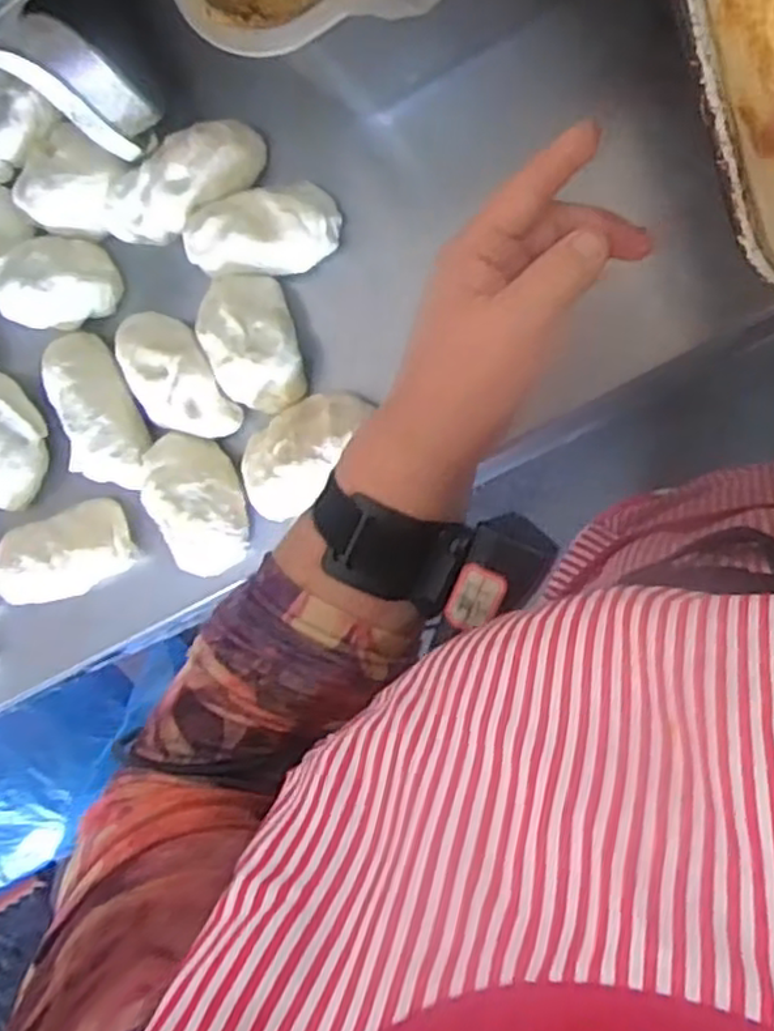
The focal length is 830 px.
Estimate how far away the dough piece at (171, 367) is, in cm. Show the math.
Endpoints: (133, 314), (212, 440)
Real size ≈ 9.5 cm
Size in pixels = √((212 - 133)² + (440 - 314)²) = 149 px
Depth = focal length × real size / size in pixels = 830 × 9.5 / 149 = 52.9 cm
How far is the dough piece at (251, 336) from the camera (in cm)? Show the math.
Endpoints: (226, 273), (274, 413)
Real size ≈ 9.5 cm
Size in pixels = √((274 - 226)² + (413 - 273)²) = 148 px
Depth = focal length × real size / size in pixels = 830 × 9.5 / 148 = 53.3 cm
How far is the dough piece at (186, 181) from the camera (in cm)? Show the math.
Endpoints: (107, 229), (256, 130)
Real size ≈ 11.7 cm
Size in pixels = √((256 - 107)² + (229 - 130)²) = 179 px
Depth = focal length × real size / size in pixels = 830 × 11.7 / 179 = 54.3 cm
